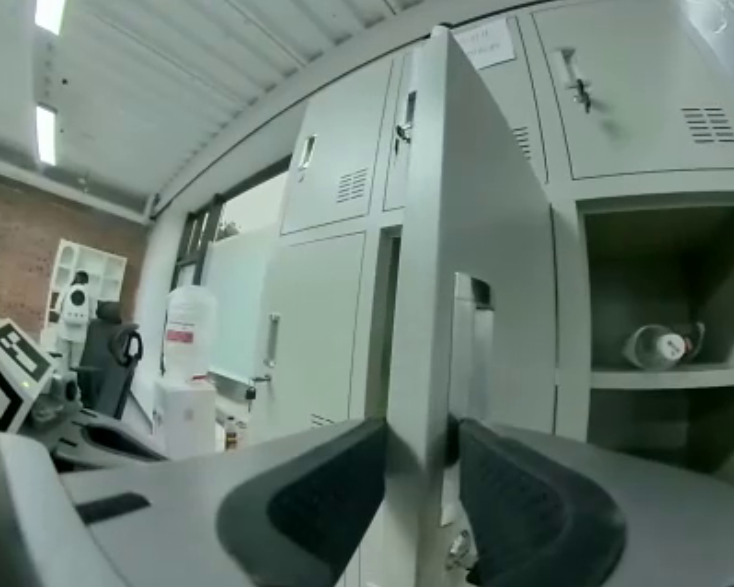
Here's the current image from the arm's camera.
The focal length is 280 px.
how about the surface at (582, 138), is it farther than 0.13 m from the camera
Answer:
yes
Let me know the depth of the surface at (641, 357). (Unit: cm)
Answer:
Its depth is about 24.9 cm.
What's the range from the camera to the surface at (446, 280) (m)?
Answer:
Its depth is about 0.109 m.
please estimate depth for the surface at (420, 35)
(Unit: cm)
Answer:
110.4 cm, roughly.
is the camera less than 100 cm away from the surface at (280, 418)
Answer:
yes
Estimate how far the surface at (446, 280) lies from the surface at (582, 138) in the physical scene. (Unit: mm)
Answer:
Approximately 353 mm.
